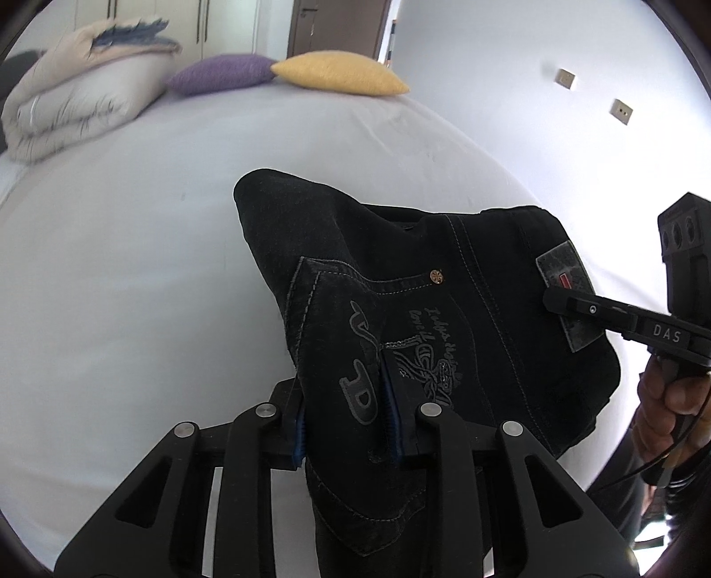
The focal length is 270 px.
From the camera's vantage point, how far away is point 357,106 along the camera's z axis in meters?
0.658

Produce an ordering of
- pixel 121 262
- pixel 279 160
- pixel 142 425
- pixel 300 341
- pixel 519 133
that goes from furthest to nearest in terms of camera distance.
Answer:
pixel 519 133
pixel 279 160
pixel 121 262
pixel 142 425
pixel 300 341

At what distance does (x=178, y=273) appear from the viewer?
0.265 m

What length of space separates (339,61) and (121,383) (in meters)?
1.016

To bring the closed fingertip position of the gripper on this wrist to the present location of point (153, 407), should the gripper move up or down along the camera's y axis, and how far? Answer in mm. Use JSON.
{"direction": "down", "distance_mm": 71}

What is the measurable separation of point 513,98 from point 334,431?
176.5 cm

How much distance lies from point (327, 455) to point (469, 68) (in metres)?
2.130

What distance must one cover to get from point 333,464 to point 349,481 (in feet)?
0.038

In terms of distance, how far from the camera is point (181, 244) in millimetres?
288

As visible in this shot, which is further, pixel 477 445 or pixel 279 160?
pixel 279 160

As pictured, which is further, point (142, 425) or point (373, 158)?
point (373, 158)

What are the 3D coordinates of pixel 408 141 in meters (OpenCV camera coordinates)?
(0.135, -0.327, 0.534)

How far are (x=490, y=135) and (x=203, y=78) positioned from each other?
1553mm

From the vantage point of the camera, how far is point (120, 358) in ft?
0.655

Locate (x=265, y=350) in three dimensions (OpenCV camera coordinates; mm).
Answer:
(-74, 56, 239)

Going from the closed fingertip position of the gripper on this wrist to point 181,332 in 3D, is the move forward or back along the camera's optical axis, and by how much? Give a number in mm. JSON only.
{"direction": "forward", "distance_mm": 100}

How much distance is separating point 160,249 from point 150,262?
23mm

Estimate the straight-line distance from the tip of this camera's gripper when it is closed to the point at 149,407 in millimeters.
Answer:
199

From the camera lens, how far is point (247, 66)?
662 mm

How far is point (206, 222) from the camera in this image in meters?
0.312

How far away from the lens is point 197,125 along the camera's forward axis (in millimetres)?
500

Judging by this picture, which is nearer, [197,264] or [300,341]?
[300,341]

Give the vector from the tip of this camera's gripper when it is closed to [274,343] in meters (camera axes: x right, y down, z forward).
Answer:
(-0.066, 0.015, 0.114)

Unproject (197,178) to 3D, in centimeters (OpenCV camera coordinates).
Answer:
(-23.8, -17.6, 36.5)

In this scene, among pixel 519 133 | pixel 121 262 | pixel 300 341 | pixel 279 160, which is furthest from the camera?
pixel 519 133

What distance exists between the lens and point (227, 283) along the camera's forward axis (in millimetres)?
268

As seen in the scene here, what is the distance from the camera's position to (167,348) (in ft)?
0.718
